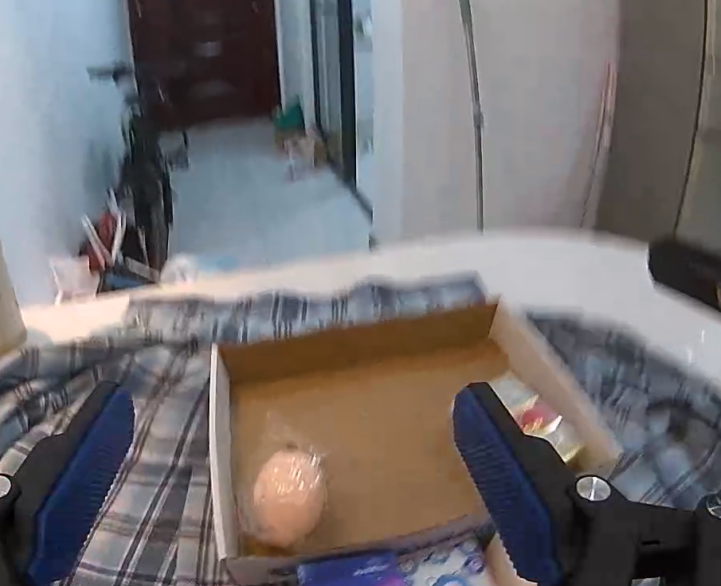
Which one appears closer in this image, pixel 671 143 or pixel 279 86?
pixel 671 143

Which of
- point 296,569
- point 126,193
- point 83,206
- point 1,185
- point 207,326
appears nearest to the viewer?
point 296,569

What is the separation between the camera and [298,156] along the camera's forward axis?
2.87m

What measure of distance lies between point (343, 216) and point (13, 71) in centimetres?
164.6

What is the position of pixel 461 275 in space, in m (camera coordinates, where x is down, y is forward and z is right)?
(-0.019, 0.530, 0.111)

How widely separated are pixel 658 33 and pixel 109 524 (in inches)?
77.05

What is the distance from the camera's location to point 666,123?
1446mm

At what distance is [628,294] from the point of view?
50.0 centimetres

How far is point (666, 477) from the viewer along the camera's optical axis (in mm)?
282

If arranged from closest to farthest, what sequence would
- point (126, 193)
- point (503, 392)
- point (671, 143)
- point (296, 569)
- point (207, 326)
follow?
1. point (296, 569)
2. point (503, 392)
3. point (207, 326)
4. point (671, 143)
5. point (126, 193)

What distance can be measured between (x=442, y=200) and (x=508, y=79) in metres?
0.49

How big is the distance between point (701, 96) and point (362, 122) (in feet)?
5.84

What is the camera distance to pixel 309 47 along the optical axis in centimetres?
289.4

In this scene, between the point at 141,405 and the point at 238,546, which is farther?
the point at 141,405

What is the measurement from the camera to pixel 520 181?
172.6 centimetres

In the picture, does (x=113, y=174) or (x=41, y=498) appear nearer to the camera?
(x=41, y=498)

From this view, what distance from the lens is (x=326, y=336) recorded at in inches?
14.78

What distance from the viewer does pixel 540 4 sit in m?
1.39

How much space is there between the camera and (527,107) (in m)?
1.58

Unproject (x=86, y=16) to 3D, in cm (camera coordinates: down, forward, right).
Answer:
(-144.4, 196.1, -139.7)

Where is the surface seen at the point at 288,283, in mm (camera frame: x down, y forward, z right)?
(-9, 510, -76)

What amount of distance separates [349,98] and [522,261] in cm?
215.6

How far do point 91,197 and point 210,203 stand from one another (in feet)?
2.21
